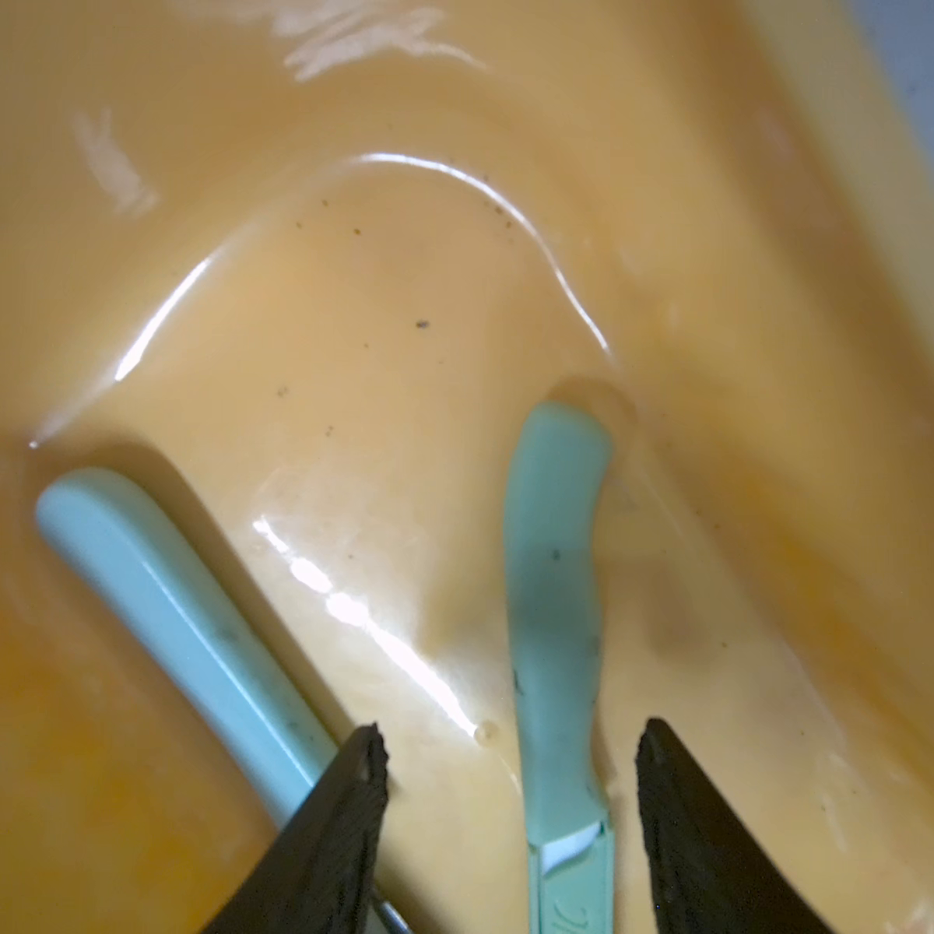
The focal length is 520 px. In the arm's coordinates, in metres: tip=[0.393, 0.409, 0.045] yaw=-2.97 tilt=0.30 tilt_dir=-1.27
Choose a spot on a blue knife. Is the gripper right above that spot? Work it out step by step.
Blue knife: at (185, 598)
Where the gripper would land: (509, 696)
Gap right in the picture ≈ -0.066 m
Gap up in the picture ≈ 0.021 m
Picture right, in the arm's axes = (cos(yaw), sin(yaw)) = (cos(-2.97), sin(-2.97)) = (-0.985, -0.171)
Picture up, in the arm's axes = (-sin(yaw), cos(yaw)) = (0.171, -0.985)
Move = gap right · picture right + gap up · picture up = -0.066 · (-0.985, -0.171) + 0.021 · (0.171, -0.985) = (0.069, -0.009) m
Target = tip + move = (0.393, 0.409) + (0.069, -0.009) = (0.462, 0.400) m
Distance to move = √(0.069² + (-0.009)²) = 0.070 m
Lined up (within 0.02 m)? 0.070 ≥ 0.02, so no
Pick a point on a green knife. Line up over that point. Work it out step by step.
Green knife: at (553, 581)
Where the gripper would land: (509, 696)
Gap right in the picture ≈ 0.009 m
Gap up in the picture ≈ 0.025 m
Picture right, in the arm's axes = (cos(yaw), sin(yaw)) = (cos(-2.97), sin(-2.97)) = (-0.985, -0.171)
Picture up, in the arm's axes = (-sin(yaw), cos(yaw)) = (0.171, -0.985)
Move = gap right · picture right + gap up · picture up = 0.009 · (-0.985, -0.171) + 0.025 · (0.171, -0.985) = (-0.005, -0.026) m
Target = tip + move = (0.393, 0.409) + (-0.005, -0.026) = (0.388, 0.383) m
Distance to move = √((-0.005)² + (-0.026)²) = 0.026 m
Lined up before the move (within 0.02 m)? 0.026 ≥ 0.02, so no
